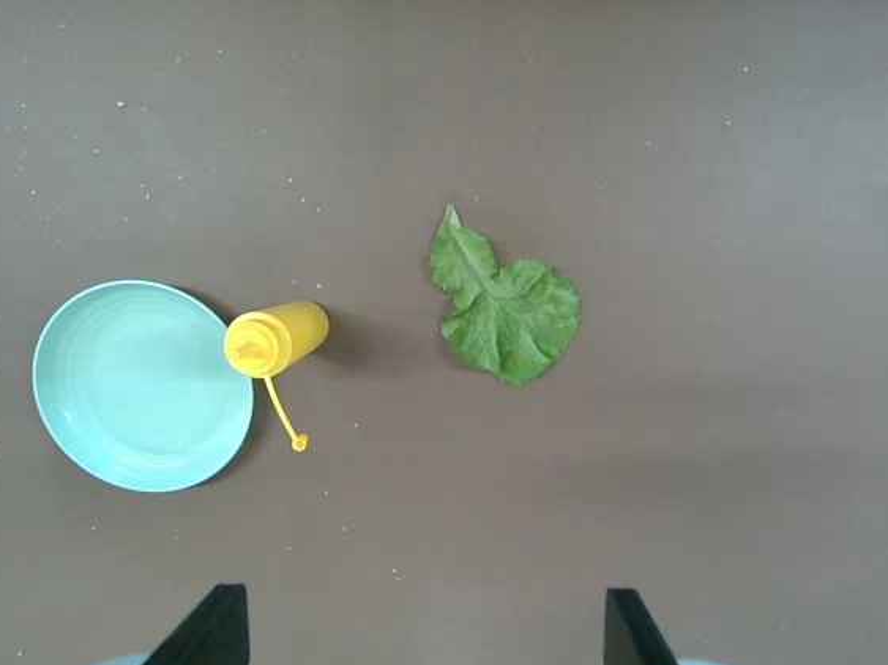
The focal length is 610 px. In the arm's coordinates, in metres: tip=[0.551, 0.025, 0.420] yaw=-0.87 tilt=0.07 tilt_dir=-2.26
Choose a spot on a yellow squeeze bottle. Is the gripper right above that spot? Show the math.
Yellow squeeze bottle: pixel (267, 339)
Spot straight below the gripper: (451, 362)
Gap right in the picture ~ -0.125 m
Gap up in the picture ~ 0.041 m
Picture right, in the arm's axes = (cos(yaw), sin(yaw)) = (cos(-0.87), sin(-0.87)) = (0.645, -0.764)
Picture up, in the arm's axes = (-sin(yaw), cos(yaw)) = (0.764, 0.645)
Move = gap right * picture right + gap up * picture up = -0.125 * (0.645, -0.764) + 0.041 * (0.764, 0.645) = (-0.049, 0.122) m
Target = tip + move = (0.551, 0.025) + (-0.049, 0.122) = (0.502, 0.147) m
Length of the move = sqrt((-0.049)**2 + 0.122**2) = 0.131 m
Lined up (within 0.02 m)? 0.131 >= 0.02, so no
